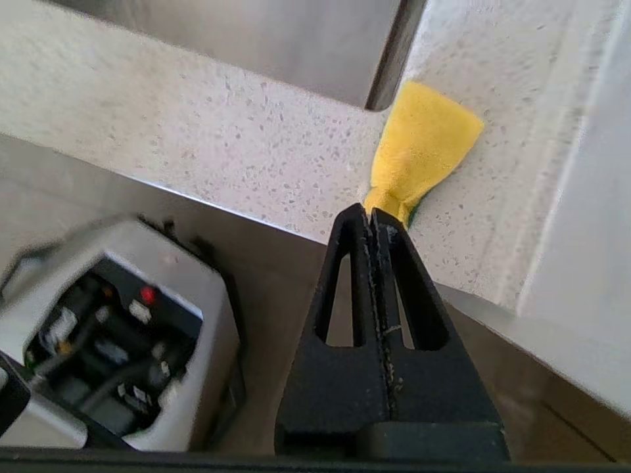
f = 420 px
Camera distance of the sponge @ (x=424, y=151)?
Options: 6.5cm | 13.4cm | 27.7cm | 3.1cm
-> 27.7cm
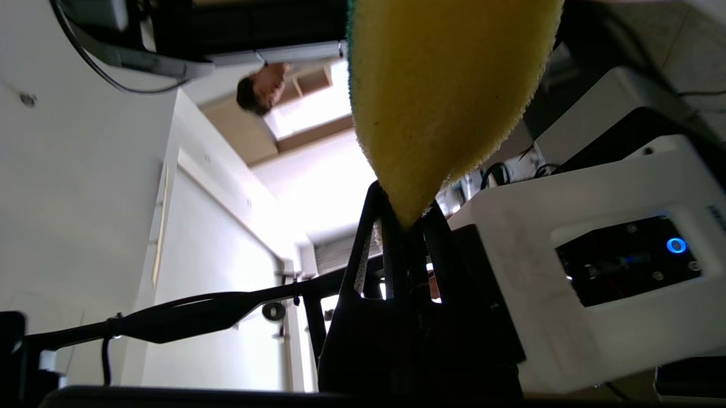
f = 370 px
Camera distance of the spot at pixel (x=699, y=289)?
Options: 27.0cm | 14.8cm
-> 27.0cm
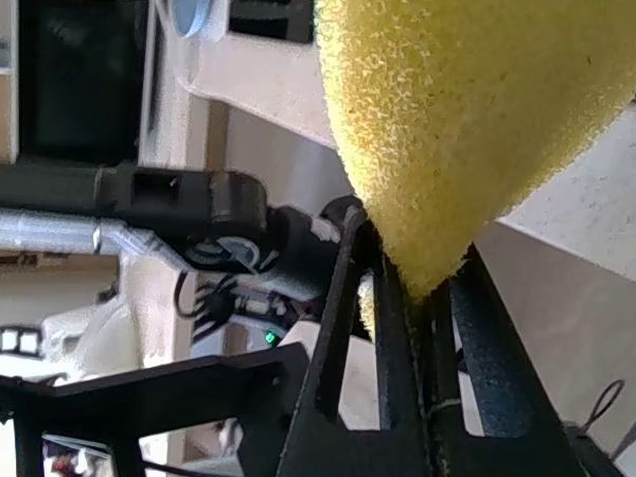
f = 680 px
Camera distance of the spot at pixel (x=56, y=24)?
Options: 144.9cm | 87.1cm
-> 144.9cm
